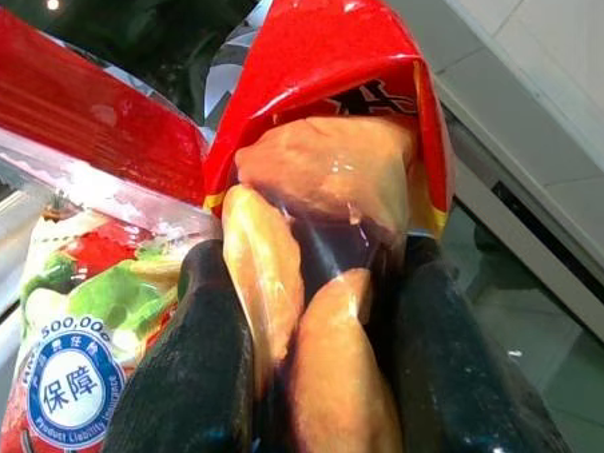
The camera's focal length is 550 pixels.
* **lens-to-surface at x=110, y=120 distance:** 10.9 centimetres
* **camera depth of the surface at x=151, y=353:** 6.6 centimetres
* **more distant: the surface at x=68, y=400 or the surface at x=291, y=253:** The surface at x=68, y=400
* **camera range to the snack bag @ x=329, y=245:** 7.4 centimetres
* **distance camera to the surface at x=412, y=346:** 6.6 centimetres
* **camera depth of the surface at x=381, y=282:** 7.5 centimetres
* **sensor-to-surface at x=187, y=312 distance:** 6.9 centimetres
